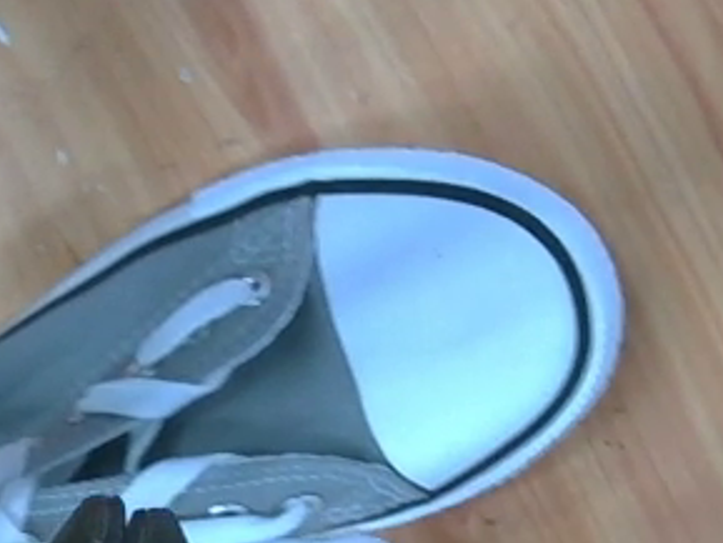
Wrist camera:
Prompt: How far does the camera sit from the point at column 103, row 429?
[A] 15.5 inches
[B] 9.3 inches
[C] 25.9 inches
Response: B

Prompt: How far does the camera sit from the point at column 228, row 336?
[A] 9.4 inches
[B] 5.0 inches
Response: A

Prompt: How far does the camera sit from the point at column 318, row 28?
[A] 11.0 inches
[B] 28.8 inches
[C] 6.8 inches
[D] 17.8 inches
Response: A

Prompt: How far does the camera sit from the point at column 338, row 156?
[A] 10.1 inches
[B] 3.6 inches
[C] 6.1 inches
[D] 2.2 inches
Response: A

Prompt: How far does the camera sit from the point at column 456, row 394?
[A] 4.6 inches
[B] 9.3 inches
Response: B

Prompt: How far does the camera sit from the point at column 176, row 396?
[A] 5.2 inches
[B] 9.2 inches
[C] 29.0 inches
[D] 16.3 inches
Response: B

